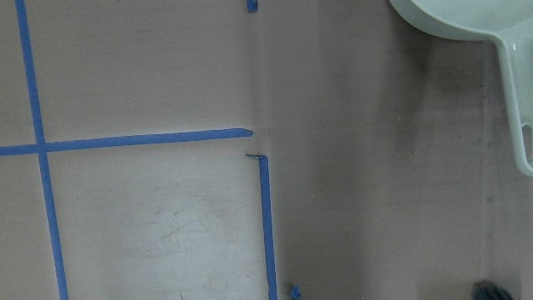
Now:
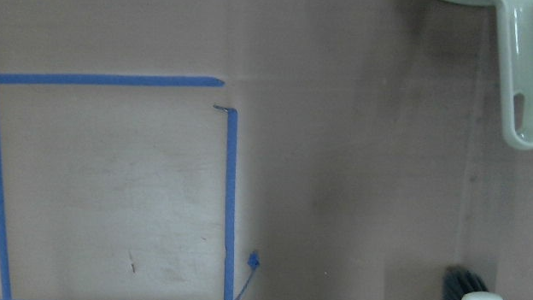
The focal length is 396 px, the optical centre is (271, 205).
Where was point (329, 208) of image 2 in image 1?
[359, 238]
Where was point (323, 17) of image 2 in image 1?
[338, 67]
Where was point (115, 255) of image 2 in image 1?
[167, 298]
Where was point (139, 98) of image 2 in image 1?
[178, 155]
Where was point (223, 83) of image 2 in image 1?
[252, 133]
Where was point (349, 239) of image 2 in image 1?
[381, 264]
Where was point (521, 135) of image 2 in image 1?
[532, 163]
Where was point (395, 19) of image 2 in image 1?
[403, 61]
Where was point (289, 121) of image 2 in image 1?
[316, 162]
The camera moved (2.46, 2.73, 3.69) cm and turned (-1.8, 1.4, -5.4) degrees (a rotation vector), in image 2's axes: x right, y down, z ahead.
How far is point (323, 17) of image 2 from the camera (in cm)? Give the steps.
Match in image 1: (338, 67)
Lens distortion: small
Corrected for the turn = (338, 67) rotated by (1.8, -1.4, 5.4) degrees = (342, 60)
Shift in y = 60 − 17 = 43 px
Pixels from centre = 60 − 205 = -145 px
Depth = (focal length × move down − pixels from centre × move ahead) ÷ shift = (396 × 2.73 − (-145) × 3.69) ÷ 43 = (1081.08 − (-535.05)) ÷ 43 = 1616.13 ÷ 43 = 37.6 cm
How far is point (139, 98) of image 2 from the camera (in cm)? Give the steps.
Match in image 1: (178, 155)
Lens distortion: small
Corrected for the turn = (178, 155) rotated by (1.8, -1.4, 5.4) degrees = (173, 133)
Shift in y = 133 − 98 = 35 px
Pixels from centre = 133 − 205 = -72 px
Depth = (focal length × move down − pixels from centre × move ahead) ÷ shift = (396 × 2.73 − (-72) × 3.69) ÷ 35 = (1081.08 − (-265.68)) ÷ 35 = 1346.76 ÷ 35 = 38.5 cm
